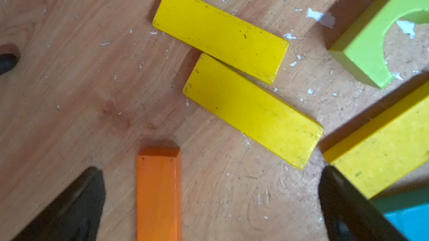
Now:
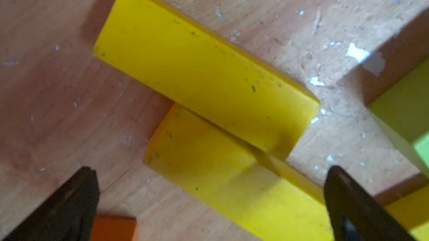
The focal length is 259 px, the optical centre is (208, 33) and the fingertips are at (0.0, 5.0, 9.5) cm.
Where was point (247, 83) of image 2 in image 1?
[241, 33]
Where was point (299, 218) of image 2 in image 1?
[288, 127]
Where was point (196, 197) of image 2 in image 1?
[217, 116]
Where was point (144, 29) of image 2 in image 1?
[179, 7]
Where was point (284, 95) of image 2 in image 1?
[264, 38]
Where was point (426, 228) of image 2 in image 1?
[384, 130]
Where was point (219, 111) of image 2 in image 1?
[226, 53]
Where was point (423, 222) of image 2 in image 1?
[382, 126]
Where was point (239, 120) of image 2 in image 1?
[239, 57]
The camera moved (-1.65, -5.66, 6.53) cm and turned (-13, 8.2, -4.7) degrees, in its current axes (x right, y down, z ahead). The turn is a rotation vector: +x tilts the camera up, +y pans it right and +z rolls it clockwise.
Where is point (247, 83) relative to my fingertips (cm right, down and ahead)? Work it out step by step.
In image 1: (241, 33)
Lens distortion: small
With the camera's turn undone = (241, 33) rotated by (13, -8.2, 4.7) degrees = (206, -25)
Parallax in y = -25 - 83 = -108 px
Pixels from centre = -25 - 33 = -58 px
Depth = (focal length · move down - pixels from centre · move ahead) / parallax = (259 · (-5.66) - (-58) · 6.53) / (-108) = (-1465.94 - (-378.74)) / (-108) = -1087.2 / (-108) = 10.1 cm
Right of the camera ≈ 1.5 cm
Down from the camera ≈ 1.8 cm
From the fingertips = (right, down, depth) - fingertips = (1.5, 1.8, 10.1) - (0.0, 5.0, 9.5) = (1.5, -3.2, 0.6) cm
If I closed now, would that point be between the fingertips? no
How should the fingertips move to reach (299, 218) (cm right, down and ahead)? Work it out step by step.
In image 1: (288, 127)
Lens distortion: small
With the camera's turn undone = (288, 127) rotated by (13, -8.2, 4.7) degrees = (241, 67)
Parallax in y = 67 - 218 = -151 px
Pixels from centre = 67 - 33 = 34 px
Depth = (focal length · move down - pixels from centre · move ahead) / parallax = (259 · (-5.66) - 34 · 6.53) / (-151) = (-1465.94 - 222.02) / (-151) = -1687.96 / (-151) = 11.2 cm
Right of the camera ≈ 3.9 cm
Down from the camera ≈ 7.5 cm
From the fingertips = (right, down, depth) - fingertips = (3.9, 7.5, 11.2) - (0.0, 5.0, 9.5) = (3.9, 2.5, 1.7) cm
If I closed now, would that point be between the fingertips? no
